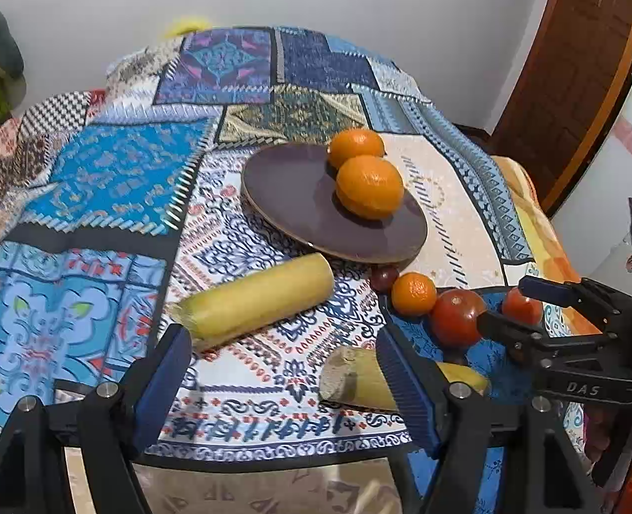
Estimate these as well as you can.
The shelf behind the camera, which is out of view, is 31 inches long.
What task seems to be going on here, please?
Putting fruit on a plate
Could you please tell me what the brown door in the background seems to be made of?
The door seems to be made of wood.
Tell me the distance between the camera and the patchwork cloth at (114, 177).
Approximately 27 cm.
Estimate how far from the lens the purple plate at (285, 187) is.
Approximately 30 cm.
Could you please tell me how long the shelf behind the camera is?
31 inches
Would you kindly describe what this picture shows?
Black gripper jaws reach over a bed-like surface covered in patchwork cloth, where a dark plate holds two orange fruits and more round fruits and pale yellow cylindrical pieces lie nearby.
